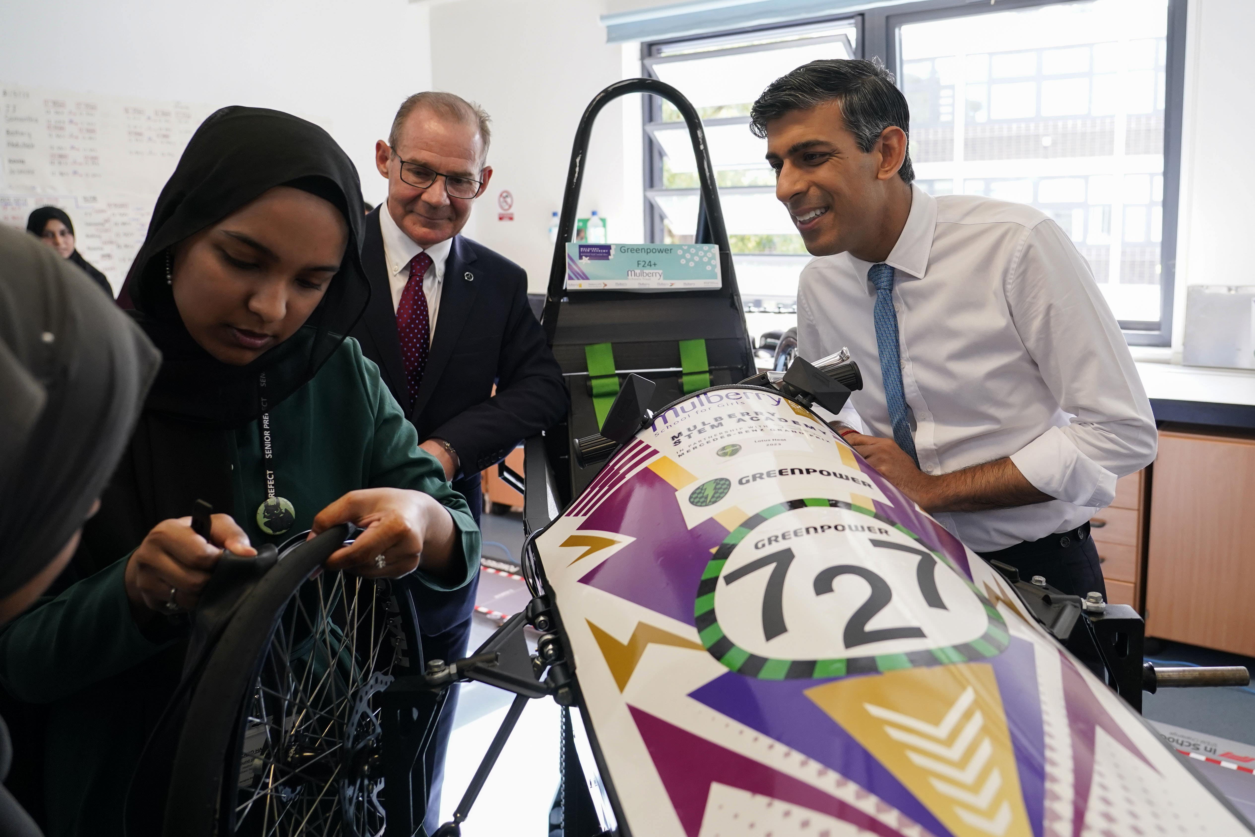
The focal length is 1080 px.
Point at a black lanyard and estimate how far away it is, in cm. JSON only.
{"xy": [273, 503], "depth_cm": 117.9}
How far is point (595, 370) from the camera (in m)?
1.95
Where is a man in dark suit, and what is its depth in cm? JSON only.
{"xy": [448, 334], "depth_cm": 185.0}
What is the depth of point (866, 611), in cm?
98.1
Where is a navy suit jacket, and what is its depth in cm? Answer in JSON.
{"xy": [467, 371], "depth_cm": 186.7}
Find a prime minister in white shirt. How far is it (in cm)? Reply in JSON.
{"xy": [960, 331], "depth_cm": 159.0}
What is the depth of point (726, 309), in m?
2.02
